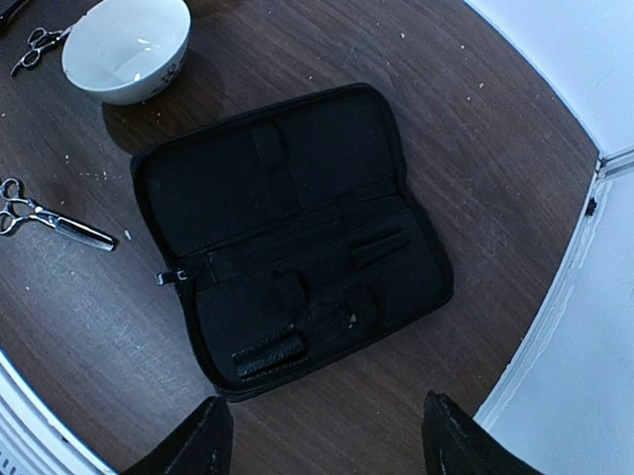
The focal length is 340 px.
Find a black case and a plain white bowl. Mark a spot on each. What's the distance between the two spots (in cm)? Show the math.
Black case: at (302, 251), depth ≈ 27.1 cm
Plain white bowl: at (126, 47), depth ≈ 25.3 cm
Offset across the image ≈ 26.3 cm
Depth offset = 27.1 − 25.3 = 1.8 cm
Straight-line distance = √(offset across the image² + depth offset²) = √(26.3² + 1.8²) = 26.4 cm
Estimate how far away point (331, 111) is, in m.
0.27
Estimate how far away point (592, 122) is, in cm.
38.8
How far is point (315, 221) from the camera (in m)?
0.28
